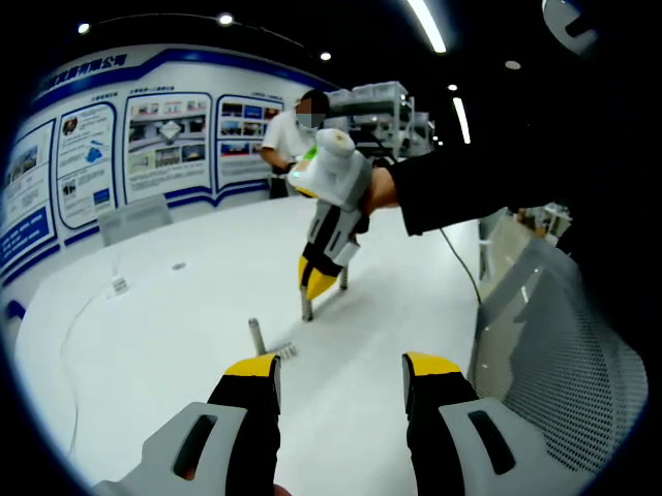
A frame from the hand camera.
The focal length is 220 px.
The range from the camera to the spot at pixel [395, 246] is 59.1 centimetres.
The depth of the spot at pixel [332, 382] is 20.7 centimetres.
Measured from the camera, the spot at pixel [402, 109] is 210.7 centimetres away.
